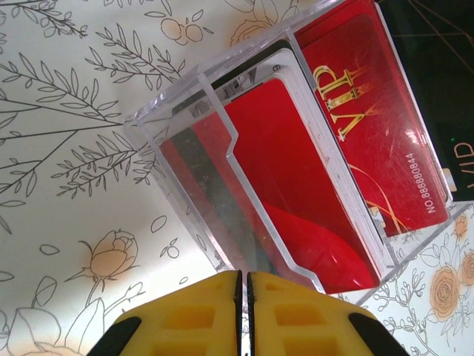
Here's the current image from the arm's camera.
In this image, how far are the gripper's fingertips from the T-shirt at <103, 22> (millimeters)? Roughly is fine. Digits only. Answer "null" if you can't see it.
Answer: null
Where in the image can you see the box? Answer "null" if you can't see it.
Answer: <159, 130>
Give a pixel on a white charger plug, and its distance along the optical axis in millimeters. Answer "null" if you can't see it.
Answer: null
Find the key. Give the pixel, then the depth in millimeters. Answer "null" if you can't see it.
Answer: null
